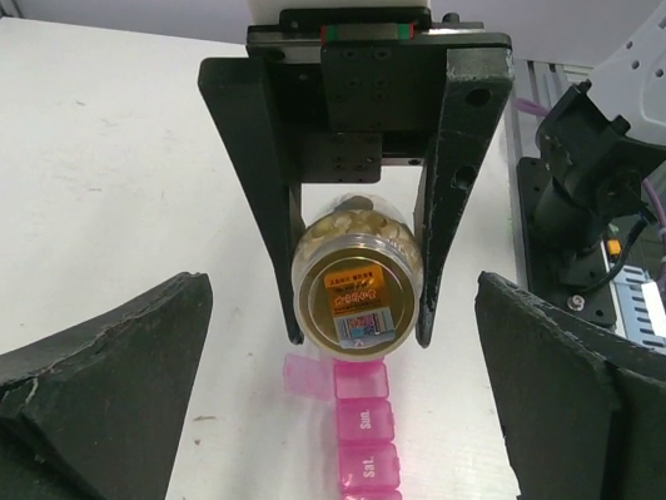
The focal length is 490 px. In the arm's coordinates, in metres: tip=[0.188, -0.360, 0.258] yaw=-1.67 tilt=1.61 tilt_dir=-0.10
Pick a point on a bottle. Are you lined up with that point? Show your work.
Bottle: pixel (357, 265)
Going straight down, the gripper lands at: (339, 291)
Error right in the image ≈ 0.005 m
Error up in the image ≈ 0.006 m
Image right, in the arm's axes = (cos(yaw), sin(yaw)) = (cos(-1.67), sin(-1.67)) = (-0.099, -0.995)
Image up, in the arm's axes = (-sin(yaw), cos(yaw)) = (0.995, -0.099)
Move = error right × image right + error up × image up = 0.005 × (-0.099, -0.995) + 0.006 × (0.995, -0.099) = (0.005, -0.006) m
Target = tip + move = (0.188, -0.360) + (0.005, -0.006) = (0.193, -0.366) m
Length of the move = √(0.005² + (-0.006)²) = 0.008 m
Lined up (within 0.02 m)? 0.008 < 0.02, so yes
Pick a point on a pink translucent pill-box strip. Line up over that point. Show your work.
Pink translucent pill-box strip: pixel (368, 461)
Going straight down, the gripper lands at: (339, 291)
Error right in the image ≈ 0.022 m
Error up in the image ≈ 0.012 m, after correcting for the viewing angle (in raw pixels, the point is below the landing spot)
Image right, in the arm's axes = (cos(yaw), sin(yaw)) = (cos(-1.67), sin(-1.67)) = (-0.099, -0.995)
Image up, in the arm's axes = (-sin(yaw), cos(yaw)) = (0.995, -0.099)
Move = error right × image right + error up × image up = 0.022 × (-0.099, -0.995) + 0.012 × (0.995, -0.099) = (0.010, -0.023) m
Target = tip + move = (0.188, -0.360) + (0.010, -0.023) = (0.198, -0.383) m
Length of the move = √(0.010² + (-0.023)²) = 0.025 m
Lined up to begin with (within 0.02 m)? 0.025 ≥ 0.02, so no
